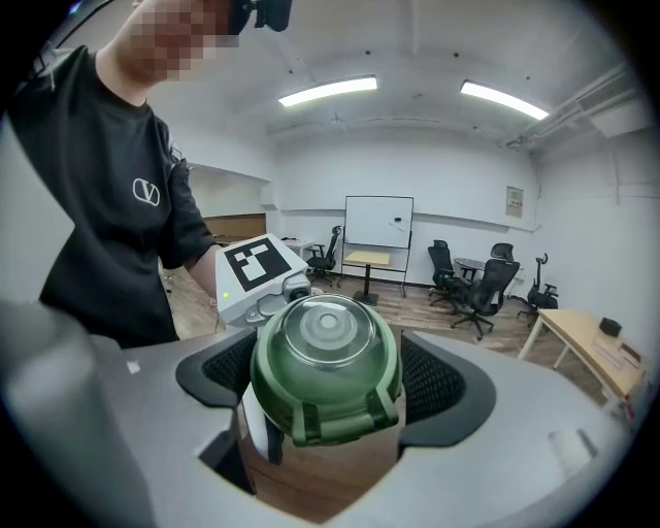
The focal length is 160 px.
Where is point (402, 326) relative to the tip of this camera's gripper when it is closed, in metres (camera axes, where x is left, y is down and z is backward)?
(-1.007, 0.870, -1.781)

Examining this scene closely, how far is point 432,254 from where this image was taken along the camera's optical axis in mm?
2513

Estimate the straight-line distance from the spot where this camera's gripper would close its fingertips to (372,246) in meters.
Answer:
3.025

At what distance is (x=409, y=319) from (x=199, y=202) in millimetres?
6851

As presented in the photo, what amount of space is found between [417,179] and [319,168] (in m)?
1.946

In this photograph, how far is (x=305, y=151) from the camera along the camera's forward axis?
2978 mm

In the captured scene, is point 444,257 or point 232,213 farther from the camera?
point 232,213

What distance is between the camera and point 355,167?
2.756 m

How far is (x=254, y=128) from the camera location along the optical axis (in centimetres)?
240.4

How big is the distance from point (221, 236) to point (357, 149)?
4489 millimetres

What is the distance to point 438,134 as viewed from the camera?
6.728 ft

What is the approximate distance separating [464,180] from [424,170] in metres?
0.793

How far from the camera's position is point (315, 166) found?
3006 millimetres

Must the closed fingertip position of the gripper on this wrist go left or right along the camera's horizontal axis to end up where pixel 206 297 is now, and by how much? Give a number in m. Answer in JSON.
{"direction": "left", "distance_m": 2.098}

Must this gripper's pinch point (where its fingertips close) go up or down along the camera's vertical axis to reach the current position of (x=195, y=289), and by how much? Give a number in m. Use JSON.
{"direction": "down", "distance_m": 0.555}

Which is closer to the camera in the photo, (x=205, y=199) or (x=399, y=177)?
(x=399, y=177)

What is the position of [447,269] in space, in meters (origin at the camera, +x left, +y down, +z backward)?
(-2.023, 0.197, -2.281)

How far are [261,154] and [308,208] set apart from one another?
156.9 centimetres

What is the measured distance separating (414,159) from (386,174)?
60.5 cm

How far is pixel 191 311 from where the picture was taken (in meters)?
1.839

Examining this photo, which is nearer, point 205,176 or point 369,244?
point 369,244

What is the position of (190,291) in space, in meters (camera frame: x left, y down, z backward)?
(2.661, 0.639, -2.372)

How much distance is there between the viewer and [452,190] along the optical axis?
2.255 meters

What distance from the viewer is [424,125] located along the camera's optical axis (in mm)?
2051

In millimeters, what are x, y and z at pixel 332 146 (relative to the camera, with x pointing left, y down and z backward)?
(-80, -2276, -2784)
